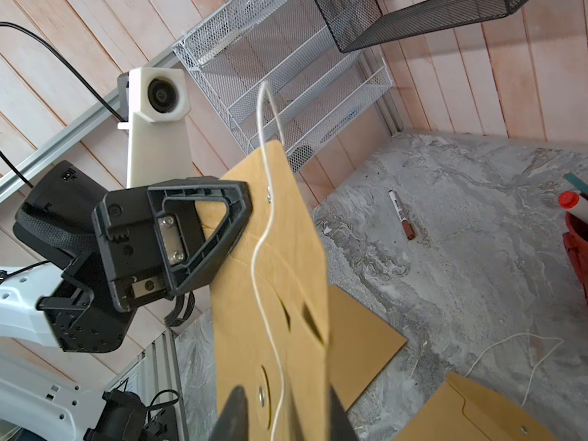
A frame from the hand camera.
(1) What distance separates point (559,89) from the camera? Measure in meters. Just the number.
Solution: 0.528
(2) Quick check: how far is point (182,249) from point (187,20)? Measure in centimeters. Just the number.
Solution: 60.4
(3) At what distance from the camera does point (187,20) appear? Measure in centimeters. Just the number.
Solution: 64.7
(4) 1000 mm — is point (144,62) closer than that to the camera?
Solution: Yes.
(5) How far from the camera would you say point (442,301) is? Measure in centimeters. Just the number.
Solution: 46.7
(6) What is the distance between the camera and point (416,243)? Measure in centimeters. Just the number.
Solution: 56.4
